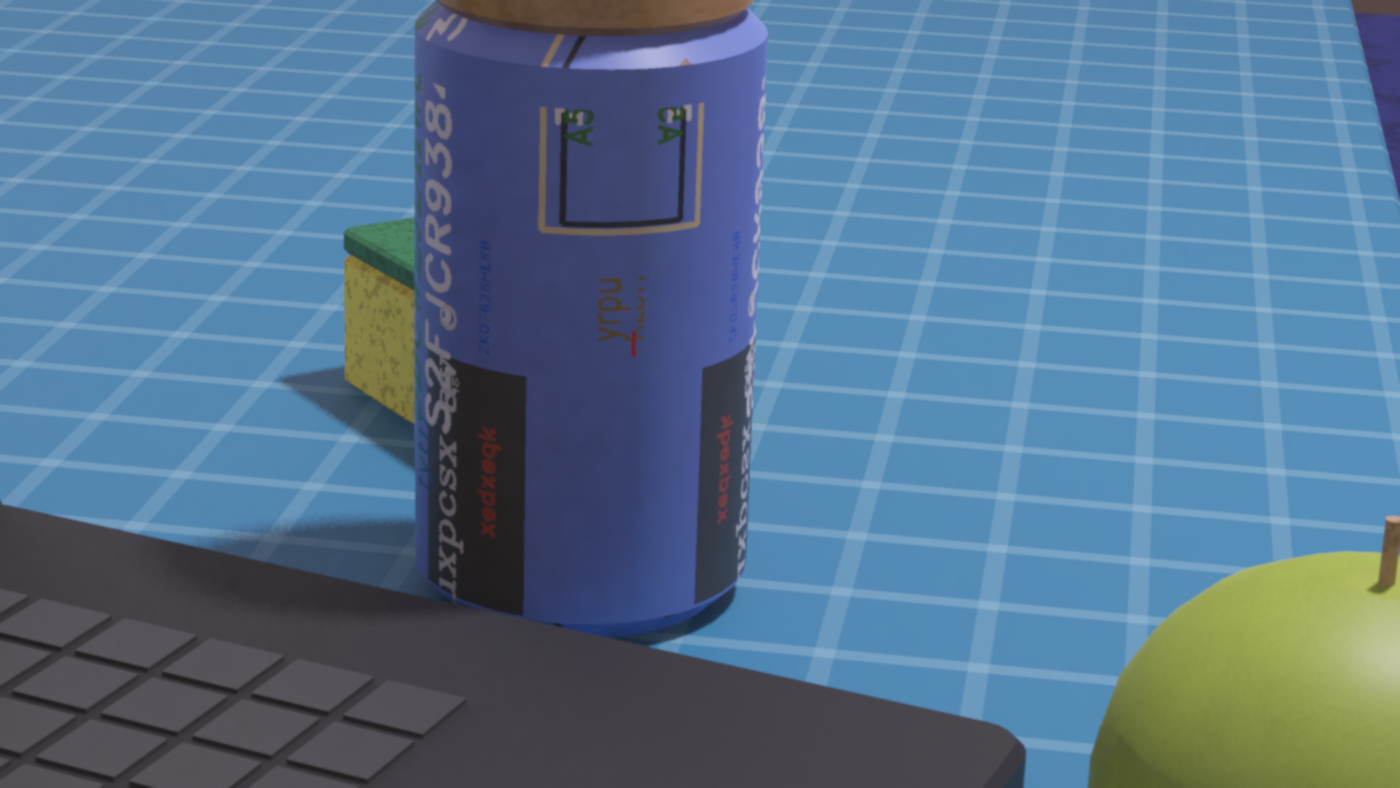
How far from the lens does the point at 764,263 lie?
81.7 centimetres

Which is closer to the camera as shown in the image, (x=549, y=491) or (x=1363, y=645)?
(x=1363, y=645)

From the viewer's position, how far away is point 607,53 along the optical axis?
53.6 cm

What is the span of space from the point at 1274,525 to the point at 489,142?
0.21 metres

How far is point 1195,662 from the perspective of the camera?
1.400 ft

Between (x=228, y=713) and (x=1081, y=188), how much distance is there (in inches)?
17.66

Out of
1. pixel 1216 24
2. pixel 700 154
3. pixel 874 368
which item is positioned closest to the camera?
pixel 700 154

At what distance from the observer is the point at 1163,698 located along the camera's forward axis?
0.43m

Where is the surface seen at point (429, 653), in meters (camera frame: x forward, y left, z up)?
(0.544, 0.050, -0.048)

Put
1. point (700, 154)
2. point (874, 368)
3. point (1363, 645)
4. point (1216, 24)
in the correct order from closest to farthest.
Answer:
point (1363, 645)
point (700, 154)
point (874, 368)
point (1216, 24)

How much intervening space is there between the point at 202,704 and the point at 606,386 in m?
0.10

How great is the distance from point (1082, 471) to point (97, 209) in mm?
320

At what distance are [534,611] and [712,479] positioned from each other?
1.71 inches

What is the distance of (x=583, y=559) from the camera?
0.57 meters

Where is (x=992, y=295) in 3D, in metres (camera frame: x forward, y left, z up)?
(0.797, -0.080, 0.027)

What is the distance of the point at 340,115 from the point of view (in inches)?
37.49

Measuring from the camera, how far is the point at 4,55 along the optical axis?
1013mm

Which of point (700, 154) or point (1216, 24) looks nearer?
point (700, 154)

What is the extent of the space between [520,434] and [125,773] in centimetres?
10.7

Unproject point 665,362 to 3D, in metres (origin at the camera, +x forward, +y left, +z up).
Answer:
(0.559, 0.007, 0.006)

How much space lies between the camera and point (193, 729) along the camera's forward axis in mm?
512

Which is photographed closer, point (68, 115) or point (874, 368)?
point (874, 368)

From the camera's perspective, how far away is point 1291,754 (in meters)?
0.41
